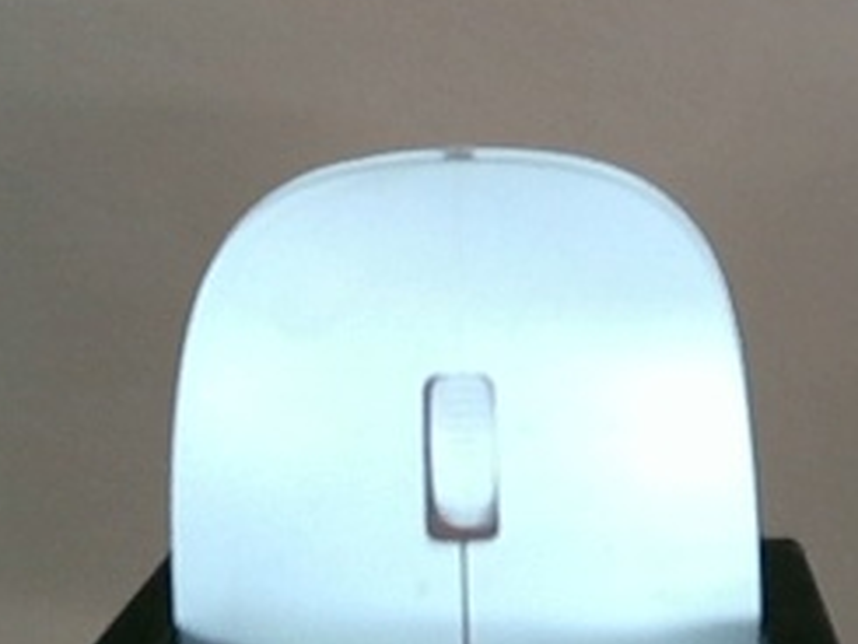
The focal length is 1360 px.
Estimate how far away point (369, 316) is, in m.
0.13
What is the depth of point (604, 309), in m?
0.13
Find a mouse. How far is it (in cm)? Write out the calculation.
Position in the image: (471, 537)
Edge pixels: (173, 553), (758, 553)
Span in the image = 758 - 173 = 585 px
True span ≈ 5.6 cm
Depth = focal length × true span / span in the image = 1360 × 5.6 / 585 = 13.0 cm
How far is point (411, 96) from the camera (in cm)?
29.2
